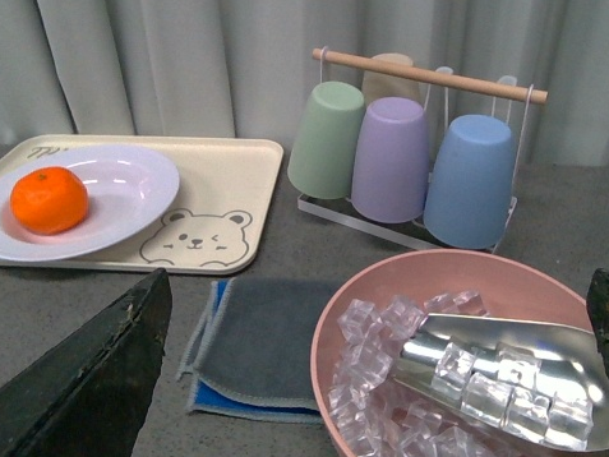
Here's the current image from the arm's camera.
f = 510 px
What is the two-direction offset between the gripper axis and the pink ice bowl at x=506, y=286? Right by 12.7 centimeters, down by 20.0 centimeters
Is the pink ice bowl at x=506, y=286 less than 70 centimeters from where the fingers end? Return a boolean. True
